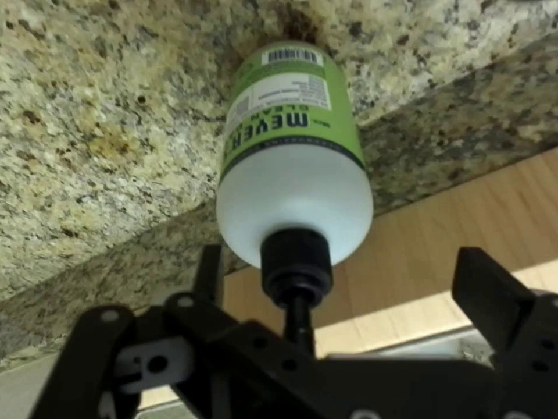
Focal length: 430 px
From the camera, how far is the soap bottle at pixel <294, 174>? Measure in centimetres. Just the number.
15.8
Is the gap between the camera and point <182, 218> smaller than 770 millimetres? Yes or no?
yes
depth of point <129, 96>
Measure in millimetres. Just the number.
263
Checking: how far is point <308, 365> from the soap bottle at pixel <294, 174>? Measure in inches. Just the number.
3.4
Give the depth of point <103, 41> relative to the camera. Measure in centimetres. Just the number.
23.8
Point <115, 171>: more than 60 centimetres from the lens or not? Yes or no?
no
